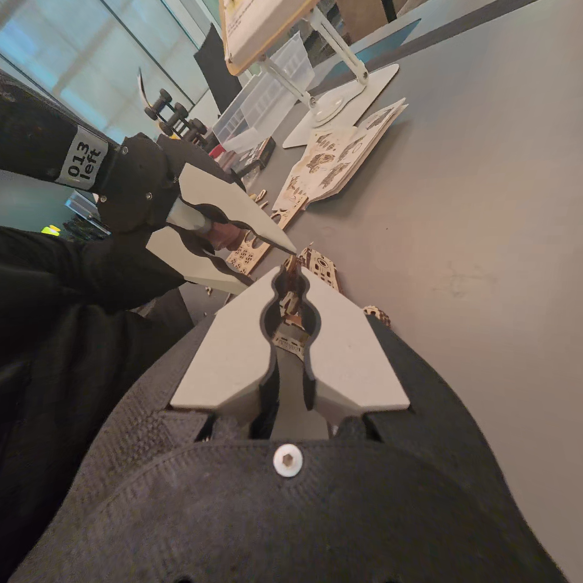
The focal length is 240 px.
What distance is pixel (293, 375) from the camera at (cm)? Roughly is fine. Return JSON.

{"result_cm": 22}

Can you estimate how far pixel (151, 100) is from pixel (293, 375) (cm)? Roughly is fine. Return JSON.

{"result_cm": 557}

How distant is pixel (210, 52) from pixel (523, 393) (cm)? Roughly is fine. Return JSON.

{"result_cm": 205}

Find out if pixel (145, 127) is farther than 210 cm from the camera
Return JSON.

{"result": true}

